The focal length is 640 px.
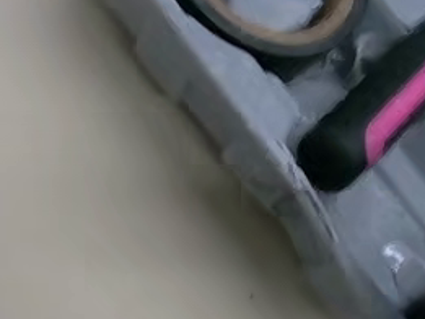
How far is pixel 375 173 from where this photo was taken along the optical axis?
123 millimetres

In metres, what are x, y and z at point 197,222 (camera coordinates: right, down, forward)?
(-0.003, 0.012, 0.116)

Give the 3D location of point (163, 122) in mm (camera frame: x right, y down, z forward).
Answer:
(-9, -7, 119)

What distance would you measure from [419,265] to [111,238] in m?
0.056

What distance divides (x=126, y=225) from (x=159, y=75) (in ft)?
0.092

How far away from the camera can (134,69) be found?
121 millimetres

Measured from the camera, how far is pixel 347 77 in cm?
13.0

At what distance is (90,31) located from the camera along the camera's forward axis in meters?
0.122

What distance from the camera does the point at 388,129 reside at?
0.107 metres

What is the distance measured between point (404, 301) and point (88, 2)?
8.1cm

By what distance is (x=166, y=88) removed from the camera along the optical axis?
11.8cm

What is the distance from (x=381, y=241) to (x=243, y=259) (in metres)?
0.025

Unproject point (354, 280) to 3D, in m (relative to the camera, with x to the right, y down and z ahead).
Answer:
(0.023, 0.020, 0.106)

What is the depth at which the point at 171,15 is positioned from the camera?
107mm

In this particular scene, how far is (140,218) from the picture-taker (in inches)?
4.47

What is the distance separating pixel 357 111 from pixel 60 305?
60 mm

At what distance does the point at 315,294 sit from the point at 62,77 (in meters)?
0.062

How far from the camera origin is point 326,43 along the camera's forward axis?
0.120m
